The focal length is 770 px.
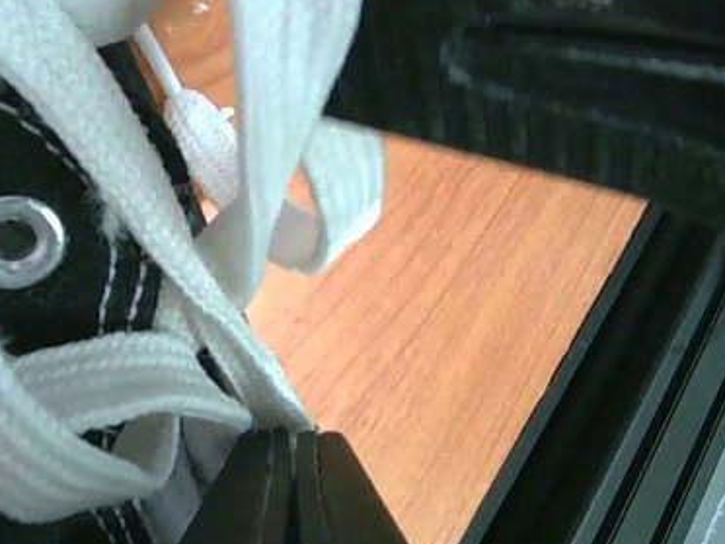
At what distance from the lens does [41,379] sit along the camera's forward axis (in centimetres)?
6.7

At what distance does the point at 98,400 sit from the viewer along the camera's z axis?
0.070 metres

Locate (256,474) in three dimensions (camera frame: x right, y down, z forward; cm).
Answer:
(-1.1, 2.1, 8.1)

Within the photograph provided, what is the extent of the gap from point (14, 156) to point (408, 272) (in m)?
0.104

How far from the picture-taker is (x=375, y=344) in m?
0.161

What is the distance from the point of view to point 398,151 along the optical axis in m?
0.160

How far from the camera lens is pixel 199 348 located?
0.085 metres

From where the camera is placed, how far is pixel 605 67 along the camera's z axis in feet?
0.219

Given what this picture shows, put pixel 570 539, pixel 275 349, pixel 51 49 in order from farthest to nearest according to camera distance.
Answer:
pixel 570 539, pixel 275 349, pixel 51 49

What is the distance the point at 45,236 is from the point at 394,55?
0.039 m

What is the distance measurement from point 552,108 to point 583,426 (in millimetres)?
181

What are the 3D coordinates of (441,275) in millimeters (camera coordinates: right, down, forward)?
(17, 1, 172)

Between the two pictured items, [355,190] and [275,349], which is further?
[275,349]

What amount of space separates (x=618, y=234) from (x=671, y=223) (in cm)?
3.2

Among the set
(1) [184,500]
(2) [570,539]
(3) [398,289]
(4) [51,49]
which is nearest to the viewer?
(4) [51,49]

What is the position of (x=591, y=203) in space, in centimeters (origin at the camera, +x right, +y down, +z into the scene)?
(6.1, -1.9, 21.1)

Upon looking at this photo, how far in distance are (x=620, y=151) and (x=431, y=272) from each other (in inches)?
4.10

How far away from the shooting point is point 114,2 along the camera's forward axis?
0.071m

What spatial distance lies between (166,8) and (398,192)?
6.3 centimetres

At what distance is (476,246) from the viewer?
7.07 inches

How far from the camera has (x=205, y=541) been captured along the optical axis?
2.66 inches

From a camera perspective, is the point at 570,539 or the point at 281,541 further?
the point at 570,539

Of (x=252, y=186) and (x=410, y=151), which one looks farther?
(x=410, y=151)
